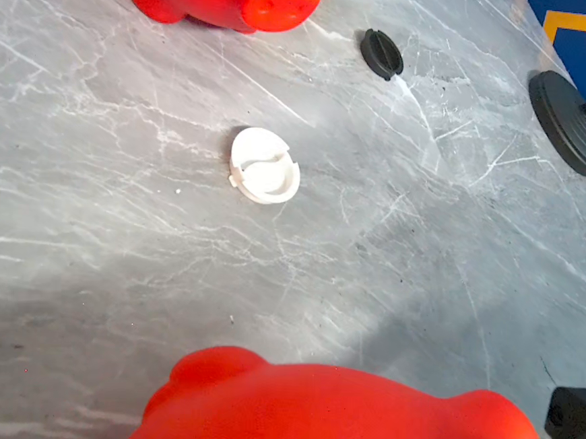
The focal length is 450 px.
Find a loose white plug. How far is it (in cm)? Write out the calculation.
Location: (263, 166)
Edge pixels: (264, 128), (264, 204)
Size in pixels = 204 − 128 = 76 px
Actual size ≈ 3.5 cm
Depth = focal length × actual size ÷ size in pixels = 450 × 3.5 ÷ 76 = 20.7 cm
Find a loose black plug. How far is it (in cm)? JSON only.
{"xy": [382, 54], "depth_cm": 30.9}
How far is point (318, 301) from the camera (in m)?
0.20
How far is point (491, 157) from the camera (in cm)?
36.0
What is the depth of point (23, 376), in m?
0.13
